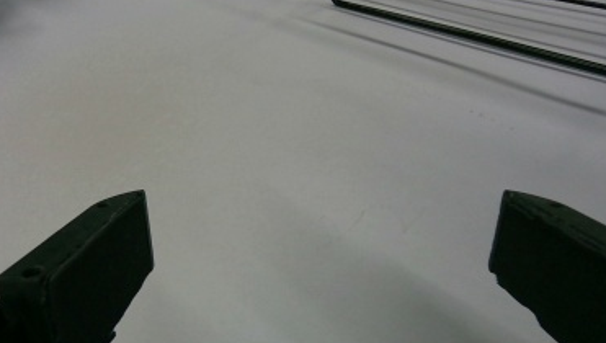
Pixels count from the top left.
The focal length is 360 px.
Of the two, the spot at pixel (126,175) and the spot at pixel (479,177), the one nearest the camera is the spot at pixel (479,177).
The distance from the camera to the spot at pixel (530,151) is 6.4 in.
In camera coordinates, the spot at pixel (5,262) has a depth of 6.7 in.
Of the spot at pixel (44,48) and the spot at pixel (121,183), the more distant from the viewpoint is the spot at pixel (44,48).
